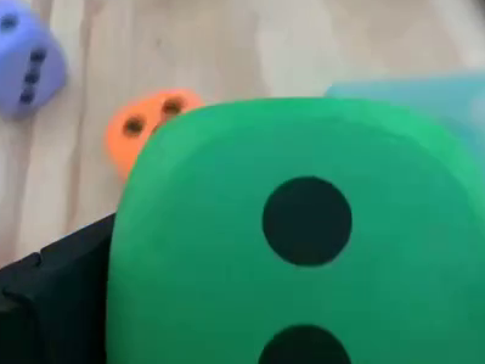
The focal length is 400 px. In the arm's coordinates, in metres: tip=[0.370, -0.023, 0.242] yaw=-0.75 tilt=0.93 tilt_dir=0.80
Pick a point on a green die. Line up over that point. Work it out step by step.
Green die: at (309, 251)
Where the gripper would land: (296, 220)
Error right in the picture: about -0.004 m
Error up in the picture: about -0.021 m
Picture right, in the arm's axes = (cos(yaw), sin(yaw)) = (cos(-0.75), sin(-0.75)) = (0.732, -0.682)
Picture up, in the arm's axes = (-sin(yaw), cos(yaw)) = (0.682, 0.732)
Move = error right * picture right + error up * picture up = -0.004 * (0.732, -0.682) + (-0.021) * (0.682, 0.732) = (-0.017, -0.013) m
Goal = tip + move = (0.370, -0.023) + (-0.017, -0.013) = (0.353, -0.036) m
Distance to move = sqrt((-0.017)^2 + (-0.013)^2) = 0.021 m
Lined up before moving (within 0.02 m)? 0.021 >= 0.02, so no
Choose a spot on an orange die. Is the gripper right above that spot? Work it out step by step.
Orange die: at (136, 121)
Where the gripper would land: (296, 220)
Error right in the picture: about -0.103 m
Error up in the picture: about 0.142 m
Picture right, in the arm's axes = (cos(yaw), sin(yaw)) = (cos(-0.75), sin(-0.75)) = (0.732, -0.682)
Picture up, in the arm's axes = (-sin(yaw), cos(yaw)) = (0.682, 0.732)
Move = error right * picture right + error up * picture up = -0.103 * (0.732, -0.682) + 0.142 * (0.682, 0.732) = (0.021, 0.174) m
Goal = tip + move = (0.370, -0.023) + (0.021, 0.174) = (0.391, 0.151) m
Distance to move = sqrt(0.021^2 + 0.174^2) = 0.175 m
Lined up (within 0.02 m)? 0.175 >= 0.02, so no
